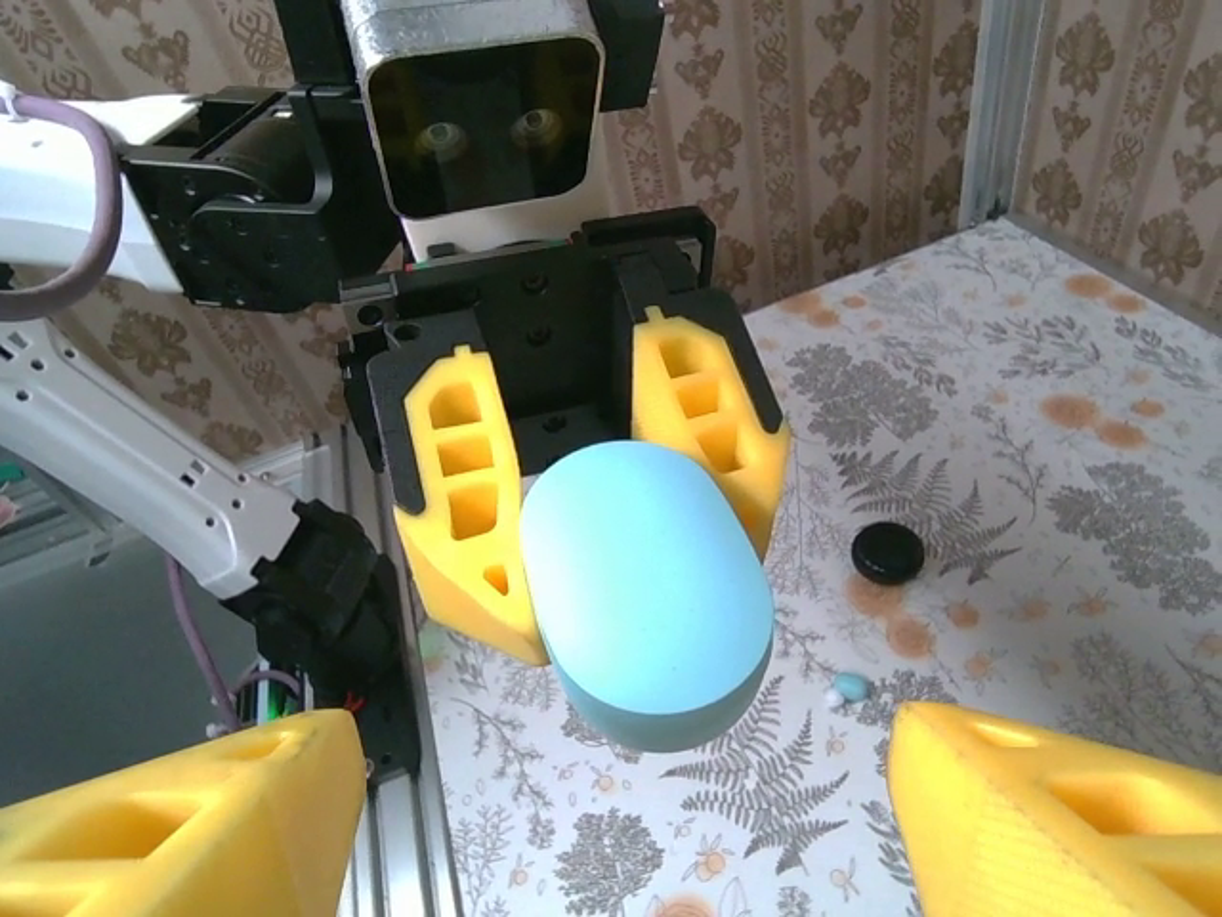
the case at <640, 593> longest dimension: 0.057 m
farther item, the black earbud at <886, 554> vs the case at <640, 593>: the black earbud
required jaw opening for the case at <640, 593>: 0.039 m
depth reading for the tiny teal earbud at <846, 682>: 0.465 m
width (the black earbud at <886, 554>): 0.049 m
straight-line distance the tiny teal earbud at <846, 682> to the case at <640, 593>: 0.386 m
